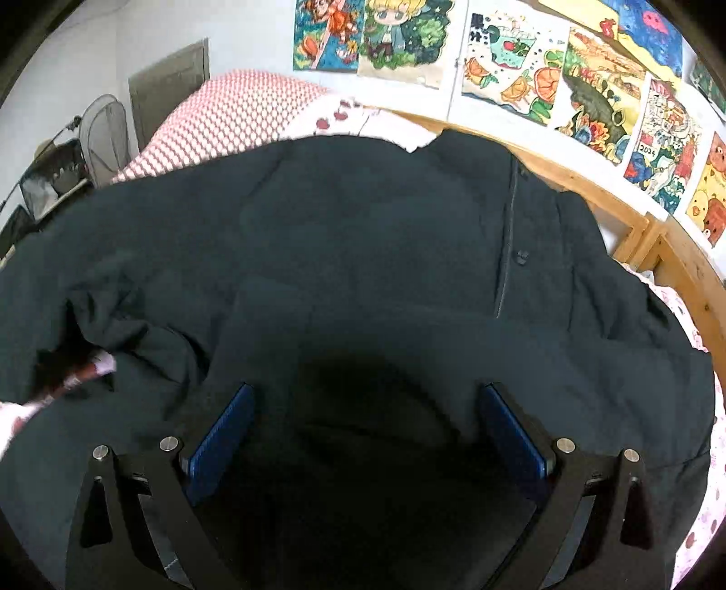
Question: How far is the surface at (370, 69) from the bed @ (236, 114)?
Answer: 25.2 inches or so.

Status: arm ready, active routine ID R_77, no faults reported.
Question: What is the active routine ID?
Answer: R_77

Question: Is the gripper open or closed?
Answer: The gripper is open.

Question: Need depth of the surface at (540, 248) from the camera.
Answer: I'd estimate 6.9 inches.

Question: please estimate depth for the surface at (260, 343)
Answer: Around 5.1 inches.

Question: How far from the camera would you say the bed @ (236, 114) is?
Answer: The camera is 8.9 inches from the bed @ (236, 114).

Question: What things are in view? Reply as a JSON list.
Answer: ["dark garment", "bed", "patterned bedding", "colorful pictures on the wall", "mesh-like round object", "gripper fingers"]

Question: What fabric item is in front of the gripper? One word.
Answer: Garment

